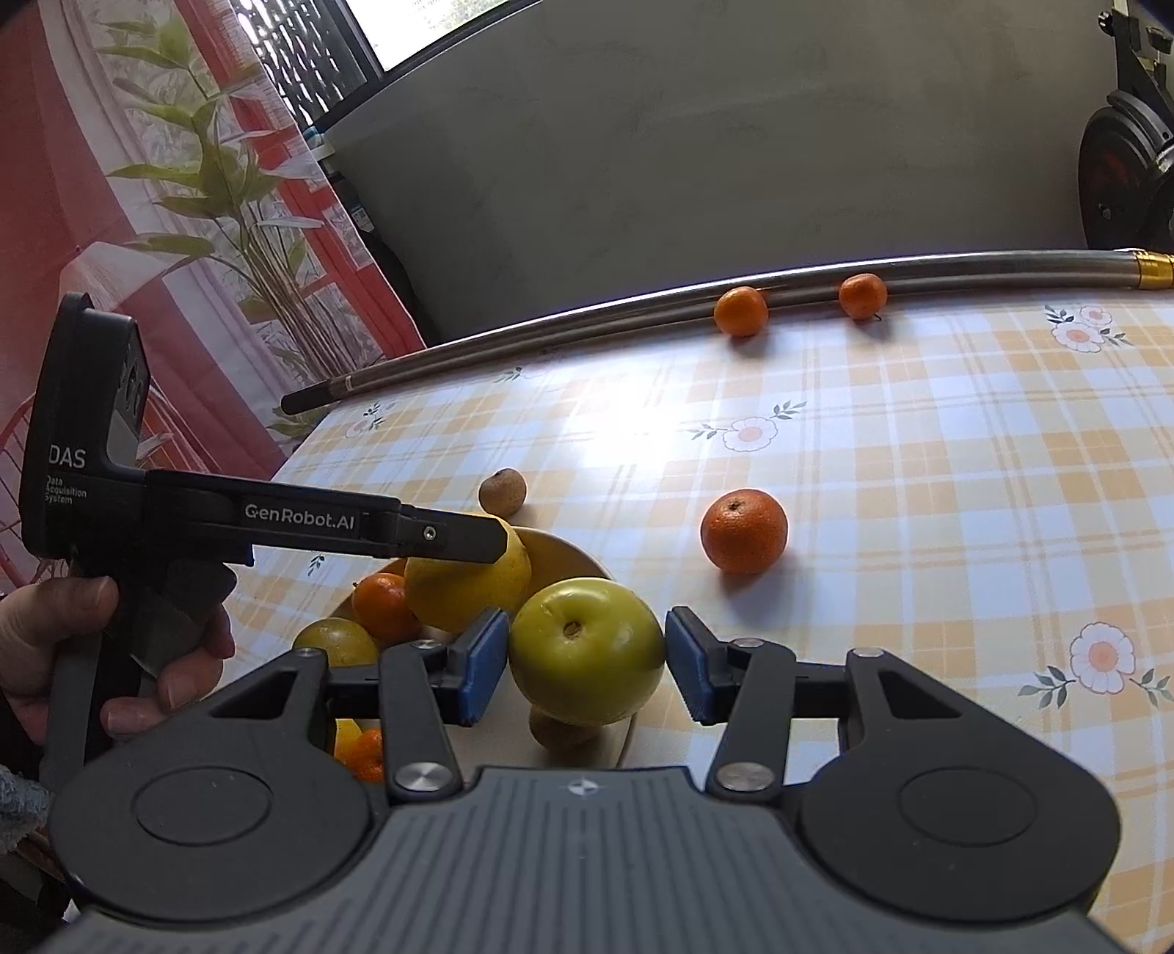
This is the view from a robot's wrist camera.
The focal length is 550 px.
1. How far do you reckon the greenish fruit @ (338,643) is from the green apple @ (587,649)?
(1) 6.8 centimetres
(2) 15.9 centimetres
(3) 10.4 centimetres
(2)
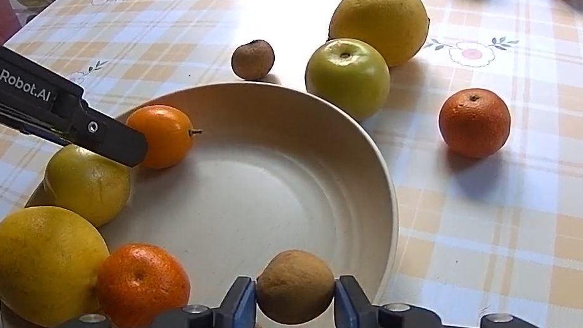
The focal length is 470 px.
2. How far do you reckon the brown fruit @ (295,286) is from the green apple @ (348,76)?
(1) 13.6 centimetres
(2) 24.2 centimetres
(1)
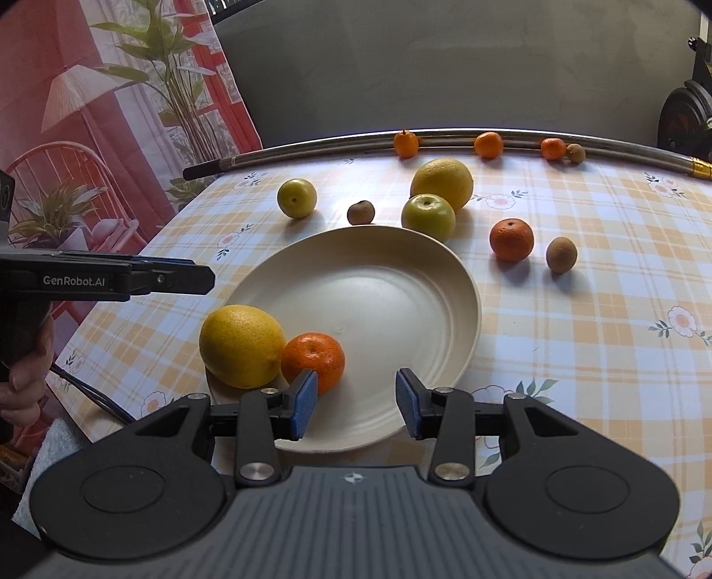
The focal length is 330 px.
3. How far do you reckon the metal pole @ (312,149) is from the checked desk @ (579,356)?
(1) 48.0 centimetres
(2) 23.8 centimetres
(1)
